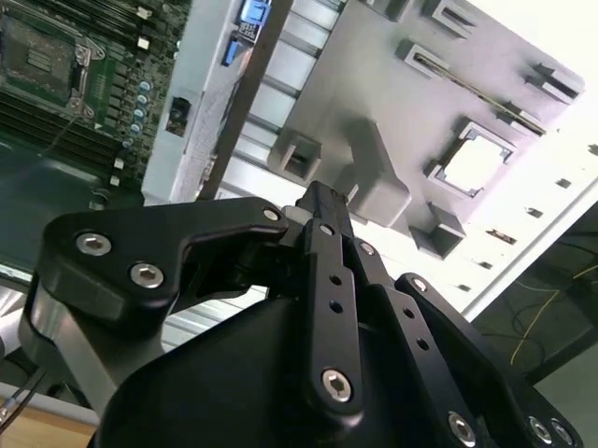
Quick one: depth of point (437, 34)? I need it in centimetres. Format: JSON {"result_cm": 30.4}
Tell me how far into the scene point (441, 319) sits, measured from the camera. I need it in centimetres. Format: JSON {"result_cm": 10.4}
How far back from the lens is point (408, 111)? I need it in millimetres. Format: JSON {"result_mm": 339}
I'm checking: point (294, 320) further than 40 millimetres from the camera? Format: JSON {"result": true}
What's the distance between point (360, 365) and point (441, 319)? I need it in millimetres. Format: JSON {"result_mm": 45}
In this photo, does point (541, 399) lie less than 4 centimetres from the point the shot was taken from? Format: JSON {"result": false}
